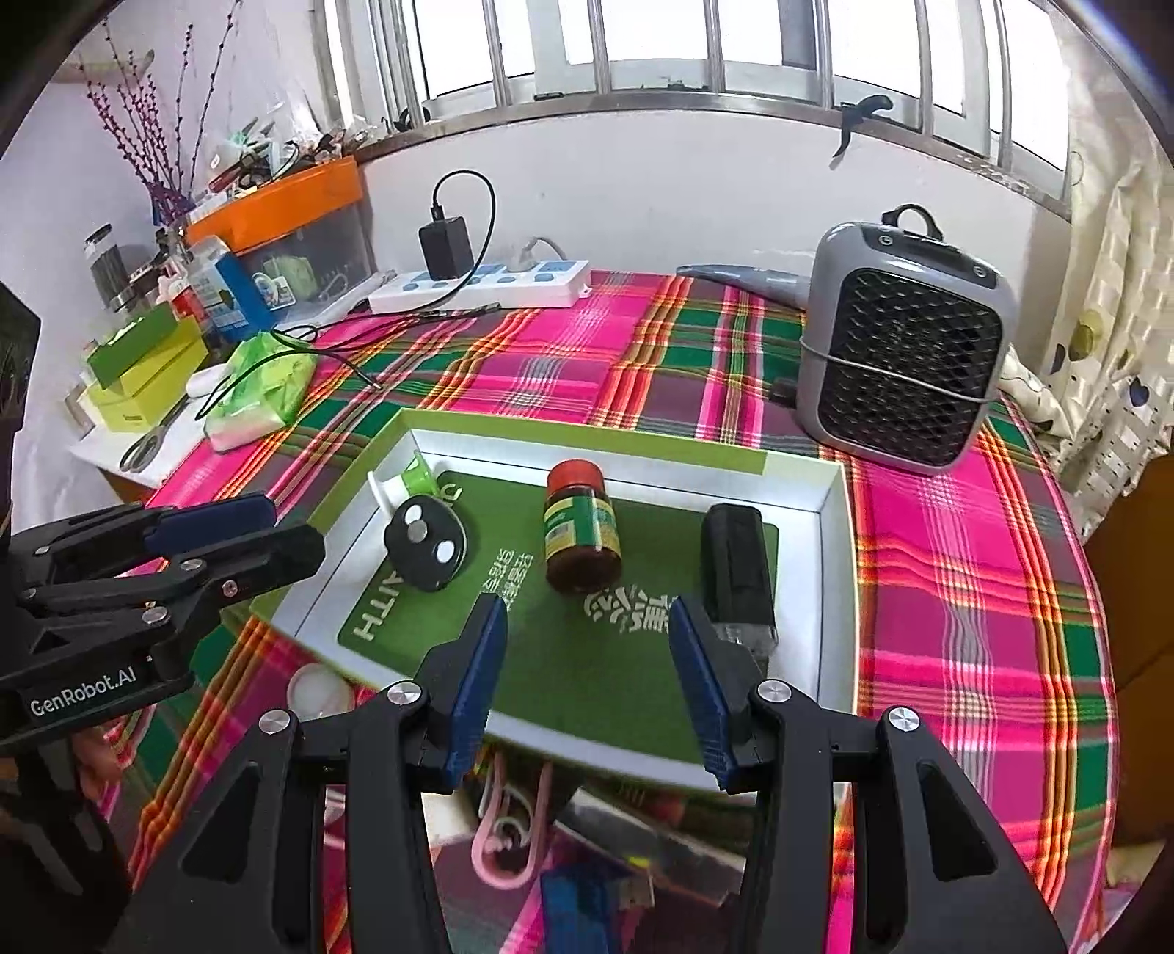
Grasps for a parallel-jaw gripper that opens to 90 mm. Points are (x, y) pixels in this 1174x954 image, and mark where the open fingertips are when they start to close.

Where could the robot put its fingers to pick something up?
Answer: [[370, 563], [471, 507]]

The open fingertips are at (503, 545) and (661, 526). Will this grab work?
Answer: Yes

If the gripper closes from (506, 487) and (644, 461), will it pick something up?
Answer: No

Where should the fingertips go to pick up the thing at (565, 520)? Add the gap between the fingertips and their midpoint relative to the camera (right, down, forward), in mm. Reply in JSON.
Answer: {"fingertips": [[527, 544], [638, 531]], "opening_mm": 51, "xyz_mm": [-1, 20, 204]}

